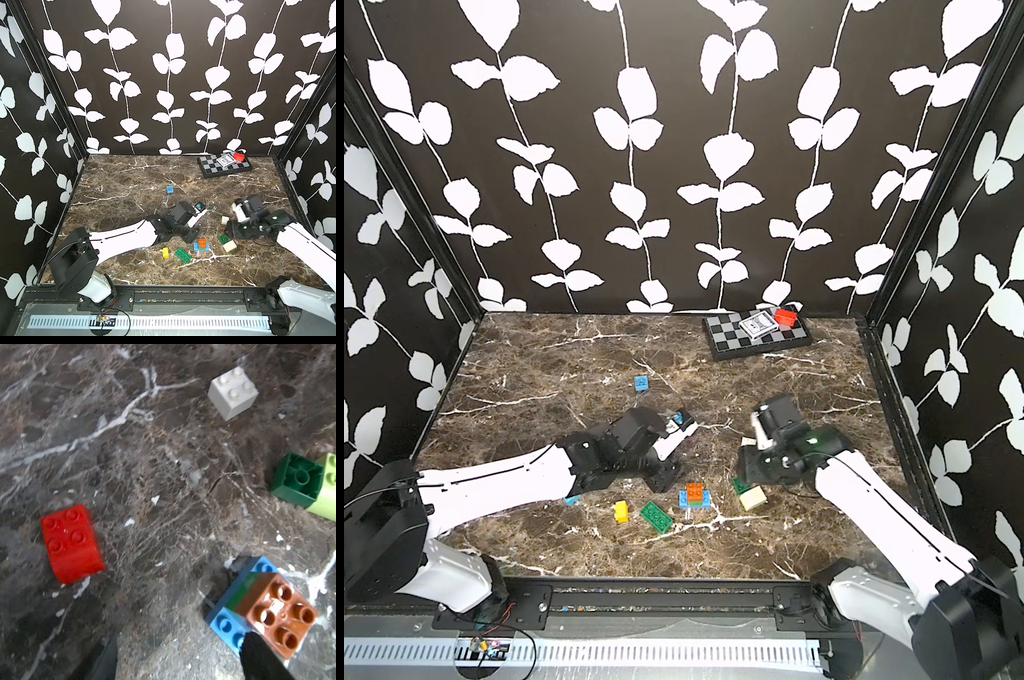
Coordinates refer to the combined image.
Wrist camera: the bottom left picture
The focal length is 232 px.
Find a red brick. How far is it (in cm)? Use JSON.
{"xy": [70, 544], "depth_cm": 16.5}
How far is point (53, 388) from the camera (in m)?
0.213
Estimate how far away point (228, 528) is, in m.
0.199
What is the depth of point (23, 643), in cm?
16.5
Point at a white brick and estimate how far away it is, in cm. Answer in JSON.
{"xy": [234, 391], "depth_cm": 20.6}
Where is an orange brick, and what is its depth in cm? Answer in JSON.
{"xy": [279, 613], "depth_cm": 12.8}
